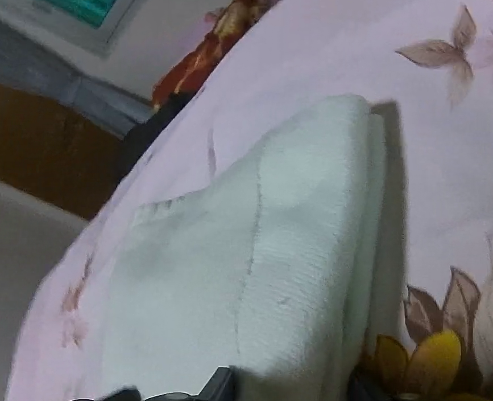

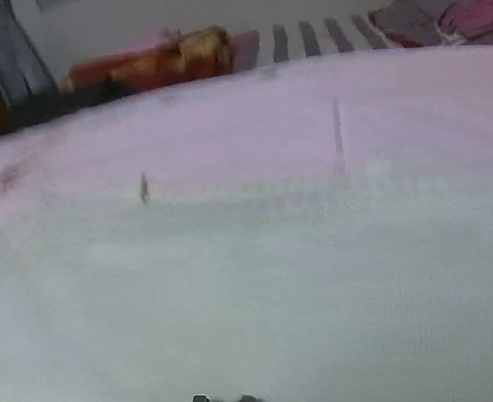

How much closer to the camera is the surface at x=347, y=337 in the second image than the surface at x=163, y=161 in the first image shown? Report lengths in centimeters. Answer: 28.6 cm
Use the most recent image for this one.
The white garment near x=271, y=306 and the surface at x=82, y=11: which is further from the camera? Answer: the surface at x=82, y=11
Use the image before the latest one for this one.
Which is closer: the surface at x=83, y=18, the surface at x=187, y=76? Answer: the surface at x=187, y=76
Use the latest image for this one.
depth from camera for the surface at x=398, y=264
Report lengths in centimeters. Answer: around 19.6 cm
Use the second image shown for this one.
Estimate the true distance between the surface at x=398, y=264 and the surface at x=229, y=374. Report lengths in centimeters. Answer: around 9.2 cm
